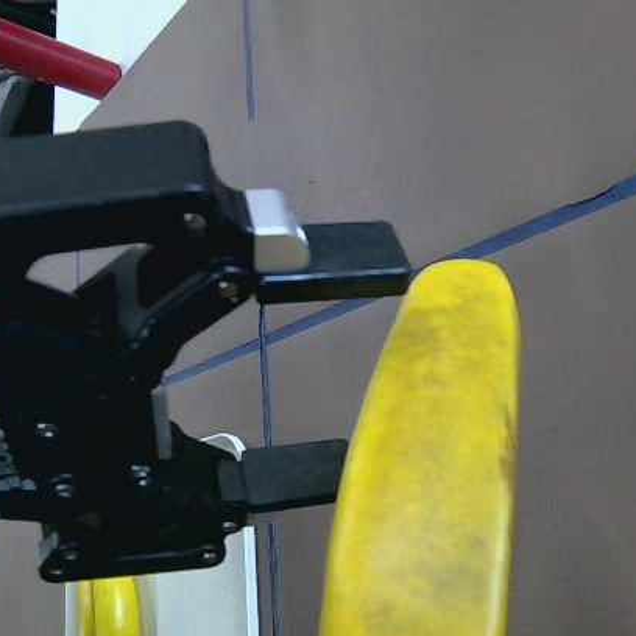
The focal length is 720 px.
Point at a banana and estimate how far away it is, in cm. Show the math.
Pixel: (418, 561)
Endpoints: (337, 500), (511, 511)
Span in the image = √((511 - 337)² + (511 - 500)²) = 174 px
Actual span ≈ 3.3 cm
Distance = focal length × actual span / span in the image = 720 × 3.3 / 174 = 13.7 cm
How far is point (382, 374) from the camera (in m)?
0.16
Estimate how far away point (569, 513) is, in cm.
37.0
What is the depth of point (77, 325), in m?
0.18
